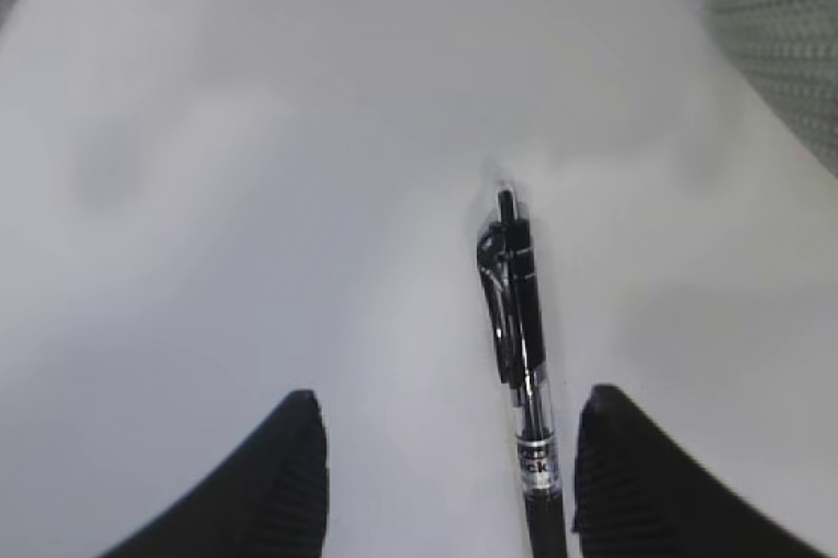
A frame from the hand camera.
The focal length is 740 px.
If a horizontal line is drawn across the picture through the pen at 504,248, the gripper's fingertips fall below it.
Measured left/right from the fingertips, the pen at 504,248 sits 1.7 centimeters to the right.
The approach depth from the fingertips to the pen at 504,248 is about 8.6 centimeters.
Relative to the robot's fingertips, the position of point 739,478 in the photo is lower.
